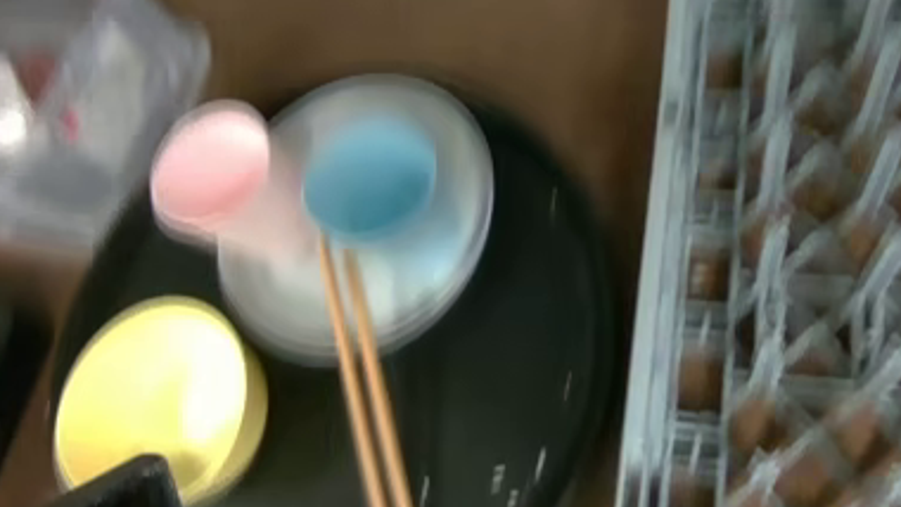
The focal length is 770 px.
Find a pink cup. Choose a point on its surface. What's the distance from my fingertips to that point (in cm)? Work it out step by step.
Where the fingertips would meet: pixel (539, 500), depth: about 9.5 cm
Pink cup: pixel (224, 185), depth: about 44.8 cm
Forward = object depth - fingertip depth = 44.8 - 9.5 = 35.3 cm
Right of the fingertips: about -18.4 cm
Down from the fingertips: about -5.4 cm
Distance = sqrt(forward^2 + right^2 + down^2) = sqrt(35.3^2 + (-18.4)^2 + (-5.4)^2) = 40.2 cm
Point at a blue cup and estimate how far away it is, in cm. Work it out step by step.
Pixel: (371, 169)
Edges: (304, 178), (435, 178)
Apparent size = 435 - 304 = 131 px
Actual size: about 7.3 cm
Distance = focal length * actual size / apparent size = 770 * 7.3 / 131 = 42.9 cm
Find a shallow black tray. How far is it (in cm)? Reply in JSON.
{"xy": [503, 375], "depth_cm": 44.7}
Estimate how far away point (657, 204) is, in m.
0.362
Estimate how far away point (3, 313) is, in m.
0.535
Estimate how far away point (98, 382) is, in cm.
46.0
